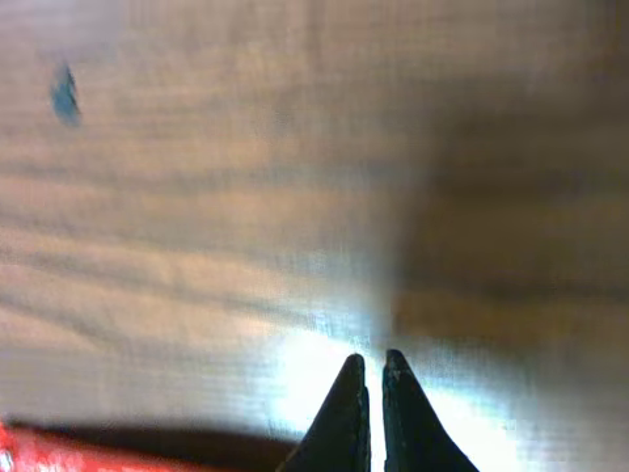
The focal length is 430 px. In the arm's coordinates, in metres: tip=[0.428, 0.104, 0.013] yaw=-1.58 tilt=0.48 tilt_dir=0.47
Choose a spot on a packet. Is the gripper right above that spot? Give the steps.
Packet: at (68, 445)
Going straight down, the gripper lands at: (384, 359)
Error right in the image ≈ -0.110 m
Error up in the image ≈ -0.039 m
Image right, in the arm's axes = (cos(yaw), sin(yaw)) = (cos(-1.58), sin(-1.58)) = (-0.009, -1.000)
Image up, in the arm's axes = (-sin(yaw), cos(yaw)) = (1.000, -0.009)
Move = error right · image right + error up · image up = -0.110 · (-0.009, -1.000) + (-0.039) · (1.000, -0.009) = (-0.038, 0.110) m
New position = tip + move = (0.428, 0.104) + (-0.038, 0.110) = (0.390, 0.214) m
Distance to move = √((-0.038)² + 0.110²) = 0.116 m
Lined up (within 0.02 m)? 0.116 ≥ 0.02, so no
